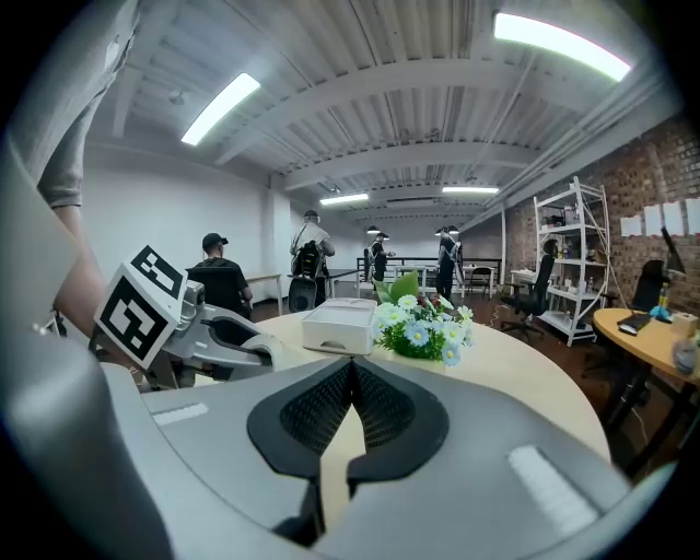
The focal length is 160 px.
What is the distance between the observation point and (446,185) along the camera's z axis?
12.284ft

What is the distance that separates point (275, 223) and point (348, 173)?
6.127 ft

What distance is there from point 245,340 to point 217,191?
11.088 feet

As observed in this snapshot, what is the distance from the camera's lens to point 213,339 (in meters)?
0.129

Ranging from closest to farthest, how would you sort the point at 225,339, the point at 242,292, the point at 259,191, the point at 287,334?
1. the point at 225,339
2. the point at 287,334
3. the point at 242,292
4. the point at 259,191

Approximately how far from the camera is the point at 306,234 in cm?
180.0

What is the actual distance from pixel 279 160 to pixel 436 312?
3768mm

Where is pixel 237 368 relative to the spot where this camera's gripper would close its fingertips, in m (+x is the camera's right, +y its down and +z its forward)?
(-0.104, 0.036, 0.022)

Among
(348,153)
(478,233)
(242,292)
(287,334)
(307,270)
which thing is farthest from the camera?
(478,233)

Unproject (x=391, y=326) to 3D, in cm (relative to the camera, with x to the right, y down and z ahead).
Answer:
(6.9, 8.9, 28.0)

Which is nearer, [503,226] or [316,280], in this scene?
[316,280]

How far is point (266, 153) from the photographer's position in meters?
2.441

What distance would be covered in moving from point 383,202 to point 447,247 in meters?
2.672

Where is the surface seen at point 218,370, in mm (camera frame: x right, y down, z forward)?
(-127, 89, 118)

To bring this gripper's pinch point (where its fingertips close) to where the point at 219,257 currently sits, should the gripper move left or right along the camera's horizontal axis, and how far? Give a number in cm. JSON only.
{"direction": "left", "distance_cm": 113.5}

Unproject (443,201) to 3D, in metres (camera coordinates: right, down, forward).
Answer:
(2.624, -2.129, 4.163)

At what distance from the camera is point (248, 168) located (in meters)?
2.697

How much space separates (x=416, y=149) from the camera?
2319 mm

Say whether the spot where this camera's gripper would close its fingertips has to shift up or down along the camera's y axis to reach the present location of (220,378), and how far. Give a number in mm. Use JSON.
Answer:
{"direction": "down", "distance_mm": 47}

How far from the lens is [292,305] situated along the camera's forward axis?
5.850 feet

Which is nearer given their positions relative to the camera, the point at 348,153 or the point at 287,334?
the point at 287,334

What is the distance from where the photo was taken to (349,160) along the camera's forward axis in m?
2.760

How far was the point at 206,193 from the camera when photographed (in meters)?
2.041

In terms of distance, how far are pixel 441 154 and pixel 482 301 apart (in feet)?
10.099

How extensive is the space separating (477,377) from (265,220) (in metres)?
4.068

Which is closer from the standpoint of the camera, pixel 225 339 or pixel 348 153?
pixel 225 339

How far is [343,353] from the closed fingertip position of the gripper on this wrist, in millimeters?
345
